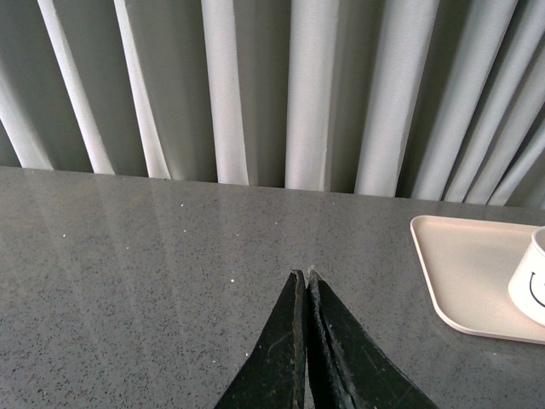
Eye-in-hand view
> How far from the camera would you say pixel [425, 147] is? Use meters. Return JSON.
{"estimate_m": 0.575}
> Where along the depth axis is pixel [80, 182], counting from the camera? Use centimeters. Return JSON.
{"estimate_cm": 64.1}
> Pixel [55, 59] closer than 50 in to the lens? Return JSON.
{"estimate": true}
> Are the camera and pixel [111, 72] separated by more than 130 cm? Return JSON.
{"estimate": false}
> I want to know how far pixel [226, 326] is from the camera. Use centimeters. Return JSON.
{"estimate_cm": 36.8}
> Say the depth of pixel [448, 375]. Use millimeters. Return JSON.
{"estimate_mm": 327}
